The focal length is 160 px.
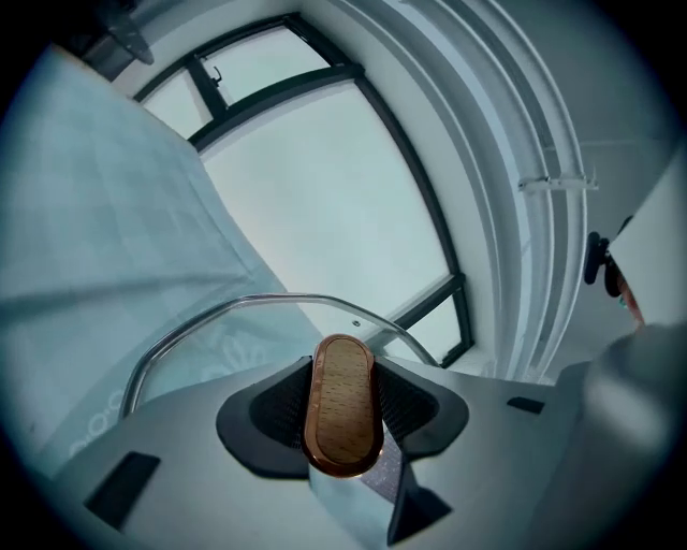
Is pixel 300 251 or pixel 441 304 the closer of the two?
pixel 300 251

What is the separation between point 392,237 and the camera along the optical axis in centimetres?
100.3

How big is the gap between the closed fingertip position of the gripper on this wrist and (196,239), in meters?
0.34

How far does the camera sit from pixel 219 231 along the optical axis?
34.3 centimetres

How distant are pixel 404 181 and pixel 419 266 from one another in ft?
1.95

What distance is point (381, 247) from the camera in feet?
3.30

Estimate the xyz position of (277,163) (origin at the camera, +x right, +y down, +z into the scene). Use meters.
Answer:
(-0.364, -0.628, 0.762)

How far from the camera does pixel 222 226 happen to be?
0.37 m

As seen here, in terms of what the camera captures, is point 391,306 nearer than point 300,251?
No

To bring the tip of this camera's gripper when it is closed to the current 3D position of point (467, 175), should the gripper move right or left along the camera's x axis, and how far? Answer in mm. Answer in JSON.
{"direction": "right", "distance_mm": 637}

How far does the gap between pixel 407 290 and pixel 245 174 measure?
1274 millimetres

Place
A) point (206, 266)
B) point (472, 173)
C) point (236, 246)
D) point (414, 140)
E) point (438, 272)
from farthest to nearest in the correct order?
1. point (438, 272)
2. point (414, 140)
3. point (472, 173)
4. point (236, 246)
5. point (206, 266)

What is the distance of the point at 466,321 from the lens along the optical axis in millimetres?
1268

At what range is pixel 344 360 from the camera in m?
0.09

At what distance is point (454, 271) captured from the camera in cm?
111.5

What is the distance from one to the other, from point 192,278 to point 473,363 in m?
2.05

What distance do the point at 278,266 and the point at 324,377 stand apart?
90.9 centimetres

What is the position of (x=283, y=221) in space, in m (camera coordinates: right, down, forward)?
(-0.330, -0.306, 0.853)

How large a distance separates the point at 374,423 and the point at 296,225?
92.6 centimetres

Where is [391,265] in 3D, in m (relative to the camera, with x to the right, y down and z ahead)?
(0.320, -0.071, 1.051)

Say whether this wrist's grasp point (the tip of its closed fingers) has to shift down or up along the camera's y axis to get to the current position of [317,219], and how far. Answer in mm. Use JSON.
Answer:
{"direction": "up", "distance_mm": 376}

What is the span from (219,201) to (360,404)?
2.036ft

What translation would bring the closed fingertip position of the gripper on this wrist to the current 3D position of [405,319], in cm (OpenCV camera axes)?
(43.1, 25.1, 97.5)

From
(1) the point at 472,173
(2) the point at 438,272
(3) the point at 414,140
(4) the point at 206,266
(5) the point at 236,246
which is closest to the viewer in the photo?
(4) the point at 206,266

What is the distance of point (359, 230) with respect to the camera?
949 millimetres

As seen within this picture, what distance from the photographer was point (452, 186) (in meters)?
0.77
